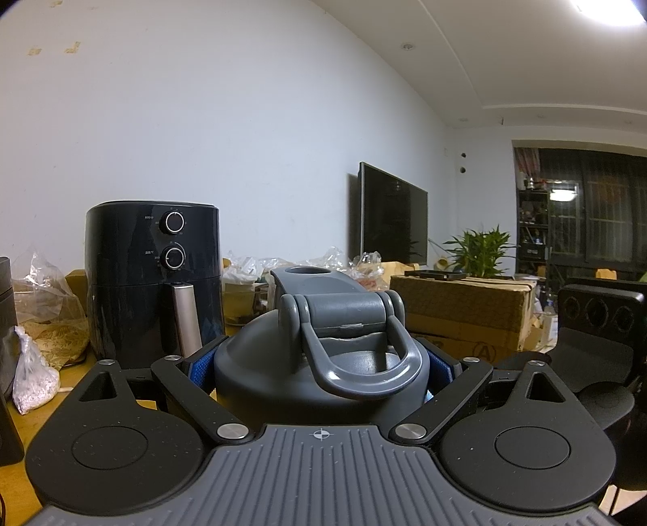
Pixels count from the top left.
**Question:** depth of the point at 541,200
1. 264 cm 2. 526 cm
**Answer:** 1.

**Question:** How far off is the point at 368,30 from whoever took this picture?
1. 145 cm 2. 214 cm 3. 67 cm 4. 99 cm
**Answer:** 1.

**Question:** Camera distance of the point at 227,484?
1. 1 cm 2. 2 cm 3. 3 cm 4. 4 cm
**Answer:** 4.

**Question:** Give me the depth of the point at 209,463.
1. 10 cm 2. 5 cm 3. 19 cm
**Answer:** 2.

